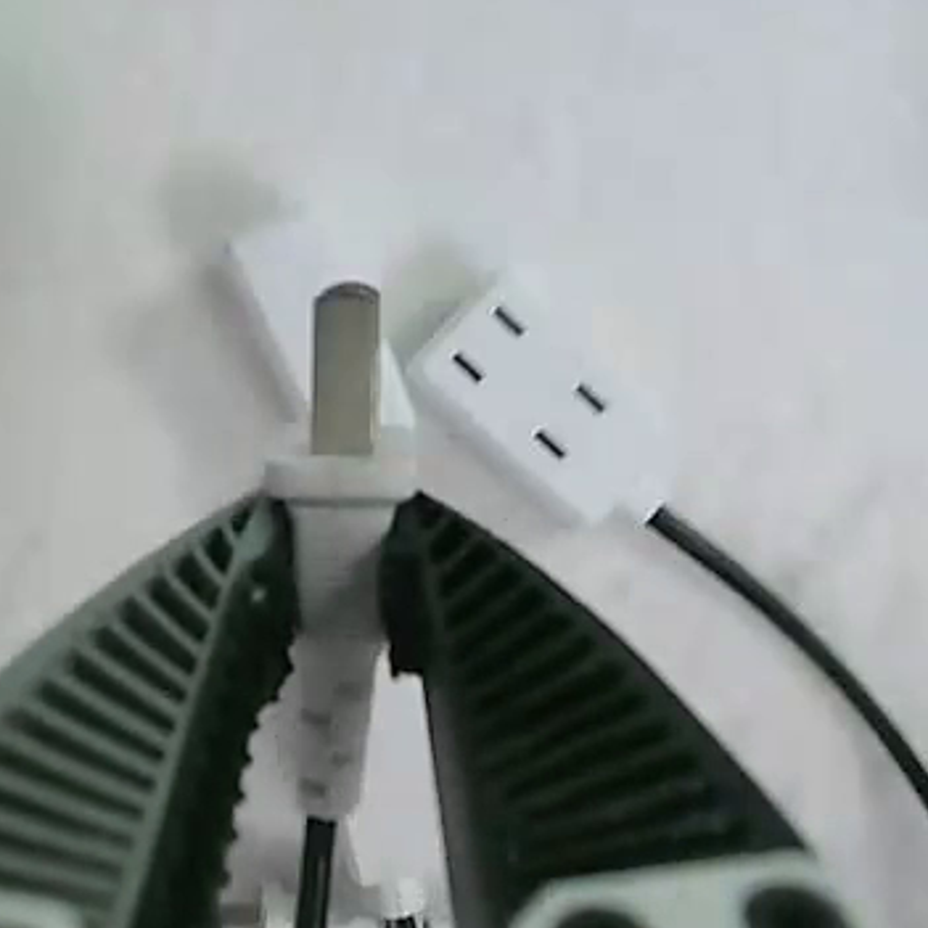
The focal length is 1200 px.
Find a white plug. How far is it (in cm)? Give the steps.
Position in the image: (559, 426)
Opposite edges: (452, 319), (646, 514)
Size in pixels = √((646 − 452)² + (514 − 319)²) = 275 px
Actual size ≈ 5.5 cm
Distance from the camera = focal length × actual size ÷ size in pixels = 1200 × 5.5 ÷ 275 = 24.0 cm
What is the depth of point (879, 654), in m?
0.242
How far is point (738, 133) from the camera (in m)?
0.249
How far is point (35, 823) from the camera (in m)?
0.084
